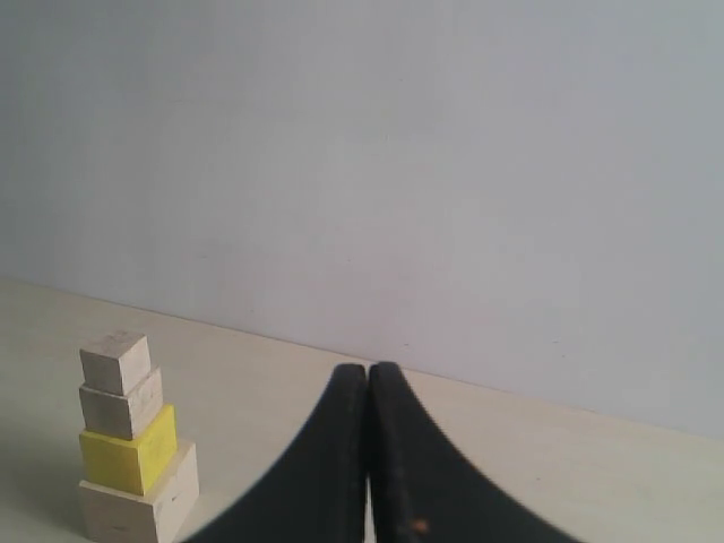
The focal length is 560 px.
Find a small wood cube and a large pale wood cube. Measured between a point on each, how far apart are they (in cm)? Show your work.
Small wood cube: at (117, 361), depth ≈ 46.4 cm
Large pale wood cube: at (114, 415), depth ≈ 48.7 cm
Offset in the image plane ≈ 5.3 cm
Depth offset = 48.7 - 46.4 = 2.3 cm
Total distance = √(offset in the image plane² + depth offset²) = √(5.3² + 2.3²) = 5.8 cm
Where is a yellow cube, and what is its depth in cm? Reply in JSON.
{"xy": [129, 466], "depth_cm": 50.8}
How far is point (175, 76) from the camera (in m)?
0.74
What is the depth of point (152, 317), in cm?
91.3
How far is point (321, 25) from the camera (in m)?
0.66
